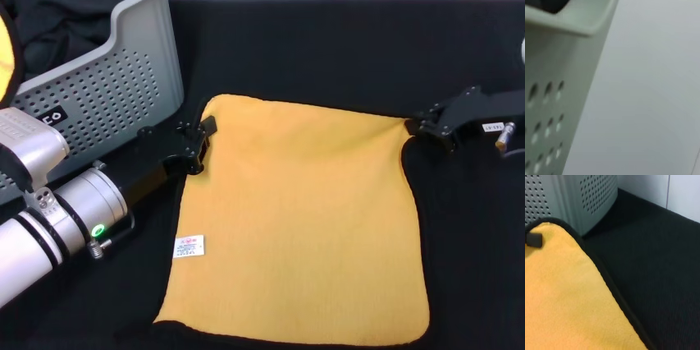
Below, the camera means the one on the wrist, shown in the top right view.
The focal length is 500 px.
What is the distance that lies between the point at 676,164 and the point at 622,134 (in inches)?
4.12

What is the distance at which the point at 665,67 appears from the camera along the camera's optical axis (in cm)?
57.3

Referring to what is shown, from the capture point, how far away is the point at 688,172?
26.01 inches

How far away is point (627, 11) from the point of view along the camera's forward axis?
521 millimetres

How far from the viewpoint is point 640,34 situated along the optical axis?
0.539 metres

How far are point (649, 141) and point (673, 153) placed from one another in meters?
0.045

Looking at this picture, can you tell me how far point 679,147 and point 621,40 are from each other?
18.0 centimetres

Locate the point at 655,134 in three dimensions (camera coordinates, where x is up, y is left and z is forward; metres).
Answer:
(-0.057, -0.052, 0.606)

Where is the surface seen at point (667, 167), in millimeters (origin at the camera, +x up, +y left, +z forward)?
(-102, -70, 637)

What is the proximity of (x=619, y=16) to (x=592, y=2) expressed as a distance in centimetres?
38.9

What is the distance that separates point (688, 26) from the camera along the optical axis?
22.29 inches

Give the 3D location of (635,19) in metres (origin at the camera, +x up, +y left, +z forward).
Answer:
(0.071, -0.024, 0.529)

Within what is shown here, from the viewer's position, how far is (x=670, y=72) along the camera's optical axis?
0.581 meters

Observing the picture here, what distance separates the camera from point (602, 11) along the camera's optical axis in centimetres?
13.3

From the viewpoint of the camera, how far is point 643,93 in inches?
22.52

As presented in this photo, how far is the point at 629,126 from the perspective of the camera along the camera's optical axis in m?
0.581
